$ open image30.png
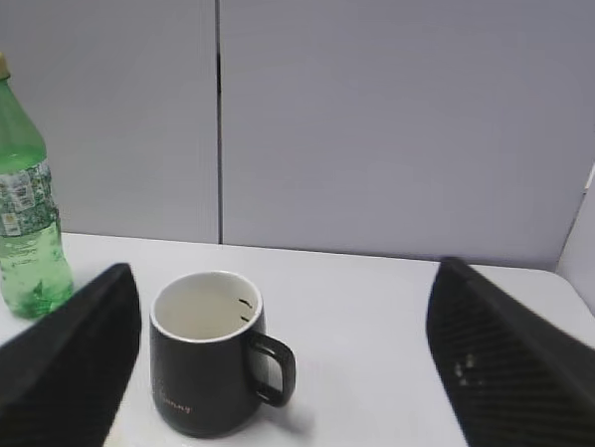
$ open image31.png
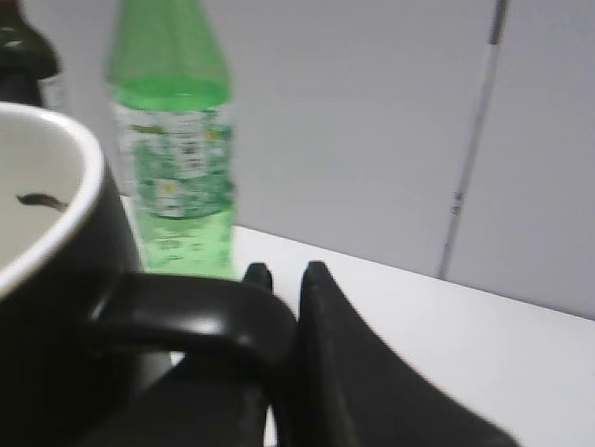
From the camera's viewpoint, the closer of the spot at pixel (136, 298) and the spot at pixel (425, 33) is the spot at pixel (136, 298).
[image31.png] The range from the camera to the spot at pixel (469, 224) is 35 centimeters.
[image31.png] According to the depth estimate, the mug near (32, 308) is 8 centimeters from the camera.
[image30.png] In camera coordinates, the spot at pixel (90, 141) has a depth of 51 centimeters.
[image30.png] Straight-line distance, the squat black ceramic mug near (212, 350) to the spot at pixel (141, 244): 27 centimeters.
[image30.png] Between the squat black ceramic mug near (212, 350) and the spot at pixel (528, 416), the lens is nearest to the spot at pixel (528, 416).
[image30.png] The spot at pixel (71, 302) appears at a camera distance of 10 centimeters.
